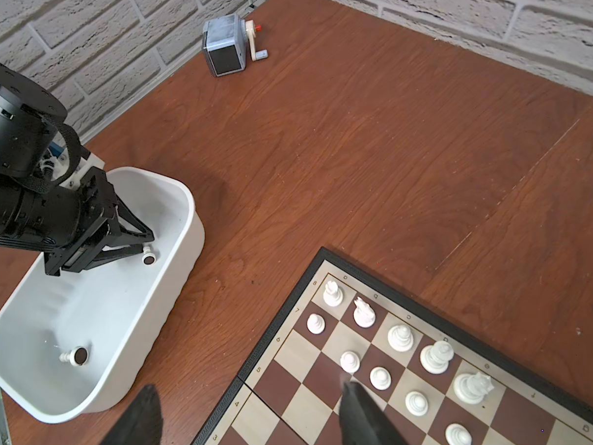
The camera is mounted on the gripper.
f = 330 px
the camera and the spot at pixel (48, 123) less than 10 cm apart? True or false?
False
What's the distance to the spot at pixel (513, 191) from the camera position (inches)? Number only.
14.8
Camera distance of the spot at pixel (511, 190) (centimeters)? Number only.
37.8
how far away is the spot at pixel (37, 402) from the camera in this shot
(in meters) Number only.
0.288
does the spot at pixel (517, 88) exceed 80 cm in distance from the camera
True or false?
False
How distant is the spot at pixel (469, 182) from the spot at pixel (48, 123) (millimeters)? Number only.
406
